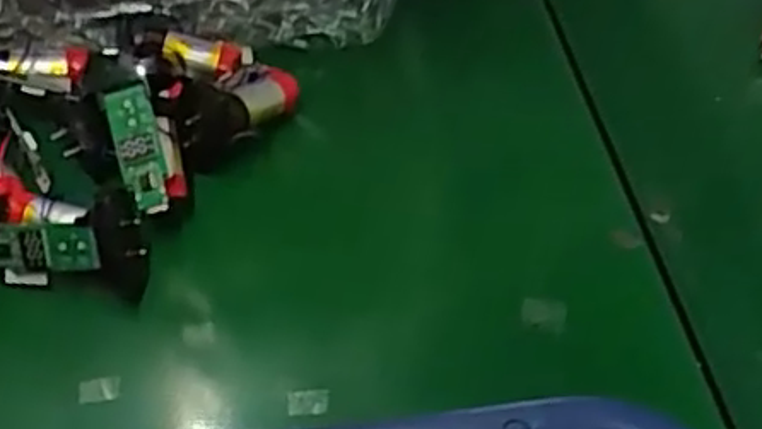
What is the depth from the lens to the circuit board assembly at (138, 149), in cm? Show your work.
Edge pixels: (124, 88), (164, 212)
True span across the line of sight ~ 4.4 cm
Apparent span = sqrt((164 - 124)**2 + (212 - 88)**2) = 130 px
Focal length ~ 970 px
Depth = focal length * true span / apparent span = 970 * 4.4 / 130 = 32.8 cm
